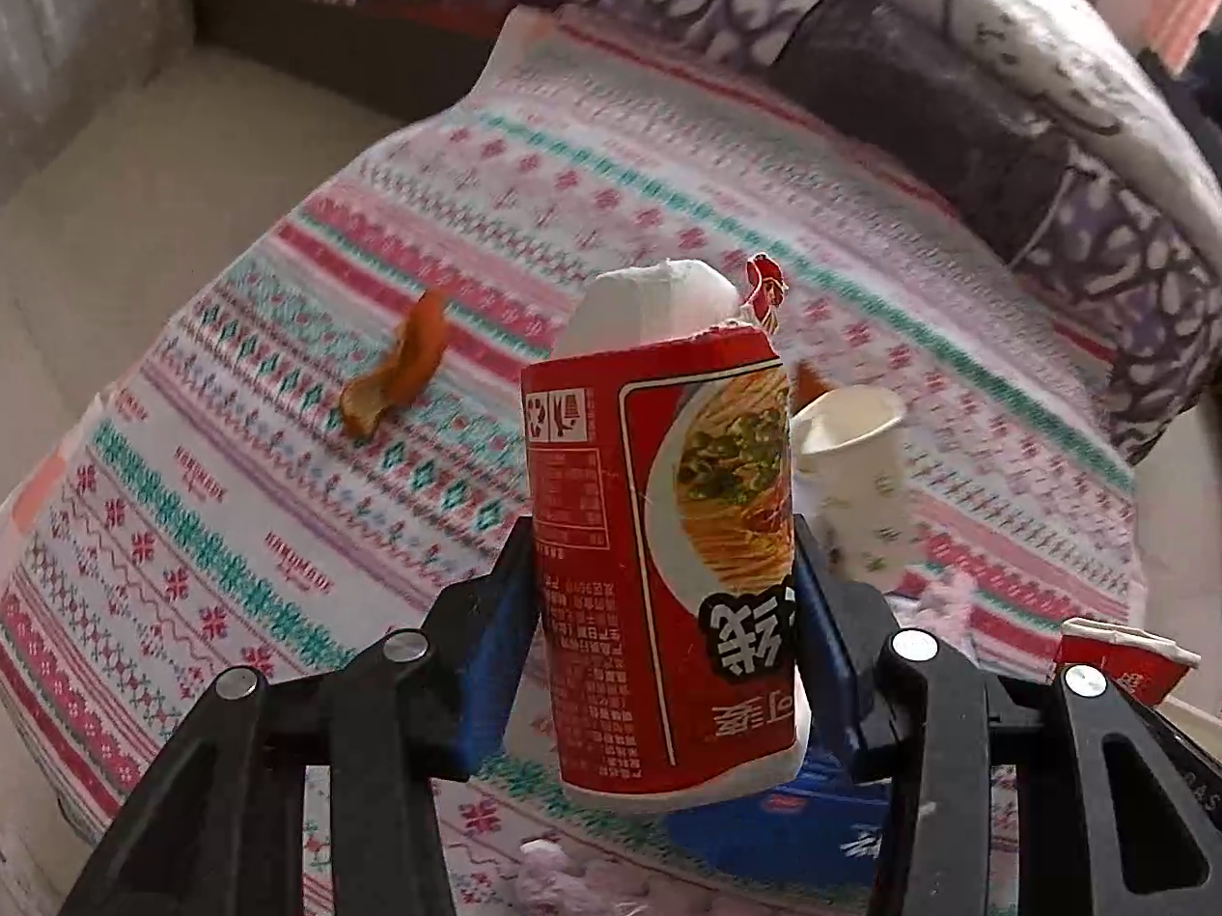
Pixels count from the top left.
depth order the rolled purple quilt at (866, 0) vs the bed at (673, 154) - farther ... The rolled purple quilt.
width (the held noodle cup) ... 1.7 in.
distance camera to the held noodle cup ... 3.5 in.
